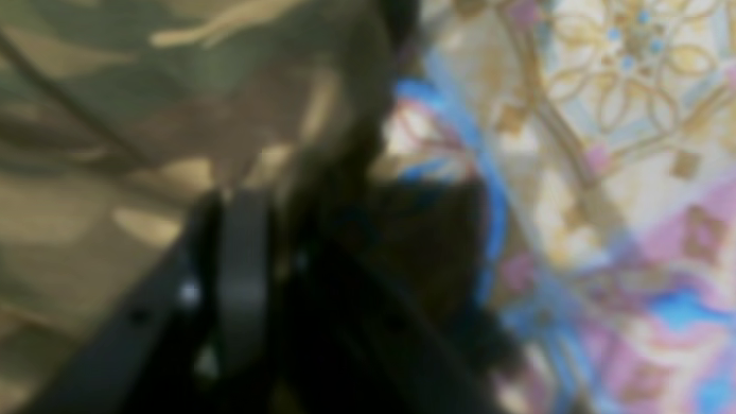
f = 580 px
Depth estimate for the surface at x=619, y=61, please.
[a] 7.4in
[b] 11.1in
a
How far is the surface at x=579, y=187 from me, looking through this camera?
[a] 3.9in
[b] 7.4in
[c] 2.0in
b
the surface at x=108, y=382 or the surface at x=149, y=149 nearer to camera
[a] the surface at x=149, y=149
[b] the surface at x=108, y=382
b
